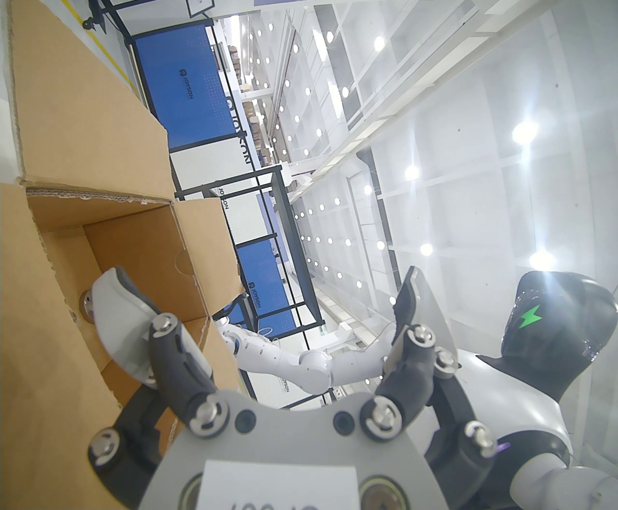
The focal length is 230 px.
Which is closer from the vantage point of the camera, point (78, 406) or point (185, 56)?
point (78, 406)

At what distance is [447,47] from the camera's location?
3249 millimetres

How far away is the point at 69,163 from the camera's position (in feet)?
0.486

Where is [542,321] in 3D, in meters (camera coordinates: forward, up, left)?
(0.426, -0.125, -0.494)

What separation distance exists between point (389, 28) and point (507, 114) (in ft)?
8.759

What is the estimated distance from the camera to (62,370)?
0.109m

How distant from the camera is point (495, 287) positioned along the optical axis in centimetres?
420.6

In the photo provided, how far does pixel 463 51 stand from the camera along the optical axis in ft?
10.893

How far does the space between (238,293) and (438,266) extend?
572.3 centimetres

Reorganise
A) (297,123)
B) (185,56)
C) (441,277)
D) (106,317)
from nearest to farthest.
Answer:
(106,317) < (185,56) < (441,277) < (297,123)

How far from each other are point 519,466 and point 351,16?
6.979m

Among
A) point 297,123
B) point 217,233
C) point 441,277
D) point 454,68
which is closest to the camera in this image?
point 217,233

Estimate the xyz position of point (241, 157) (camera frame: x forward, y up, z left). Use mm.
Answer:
(2892, 1287, 679)

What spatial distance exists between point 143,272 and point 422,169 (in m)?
5.728

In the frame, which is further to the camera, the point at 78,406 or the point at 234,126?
the point at 234,126

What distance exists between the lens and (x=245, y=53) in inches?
247.95

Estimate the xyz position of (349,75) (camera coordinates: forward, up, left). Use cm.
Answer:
(544.1, 447.1, -131.2)

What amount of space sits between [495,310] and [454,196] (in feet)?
7.681

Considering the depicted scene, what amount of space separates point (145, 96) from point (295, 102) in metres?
5.541

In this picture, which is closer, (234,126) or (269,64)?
(234,126)

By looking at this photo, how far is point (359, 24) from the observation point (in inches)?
177.81

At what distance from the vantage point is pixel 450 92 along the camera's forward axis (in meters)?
3.963

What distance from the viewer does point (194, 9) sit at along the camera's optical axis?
7.129 ft
